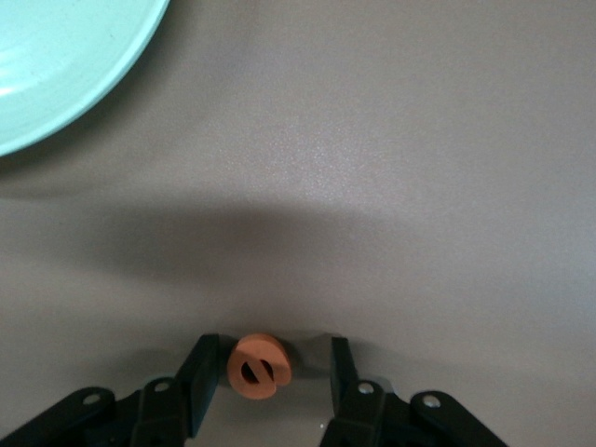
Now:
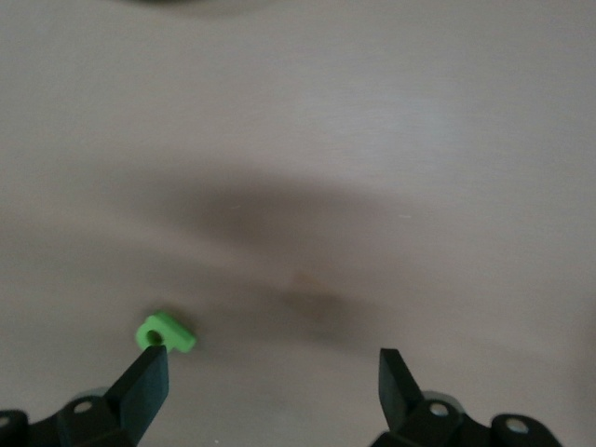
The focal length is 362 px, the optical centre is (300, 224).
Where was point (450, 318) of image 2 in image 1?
out of view
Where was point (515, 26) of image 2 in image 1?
[428, 190]
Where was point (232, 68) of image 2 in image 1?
[77, 260]
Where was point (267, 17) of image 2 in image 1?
[119, 194]
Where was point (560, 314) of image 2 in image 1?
out of view
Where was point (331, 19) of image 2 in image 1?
[203, 192]
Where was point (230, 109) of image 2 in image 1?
[78, 312]
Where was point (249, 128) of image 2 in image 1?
[106, 334]
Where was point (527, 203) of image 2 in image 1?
[470, 393]
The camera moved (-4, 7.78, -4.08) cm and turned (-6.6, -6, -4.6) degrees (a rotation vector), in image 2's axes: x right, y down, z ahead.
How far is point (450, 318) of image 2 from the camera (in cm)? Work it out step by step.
In image 1: out of view, so can't triangulate
Depth ~ 21.9 cm
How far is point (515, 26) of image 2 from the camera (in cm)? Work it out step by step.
In image 1: (428, 190)
Lens distortion: small
Without the rotation = (428, 190) rotated by (6.6, 6, 4.6) degrees = (479, 157)
Shift in y = 157 - 26 = 131 px
Pixels from centre = 157 - 224 = -67 px
Depth = (focal length * move down - pixels from centre * move ahead) / shift = (362 * 7.78 - (-67) * (-4.08)) / 131 = (2816.36 - 273.36) / 131 = 2543 / 131 = 19.4 cm
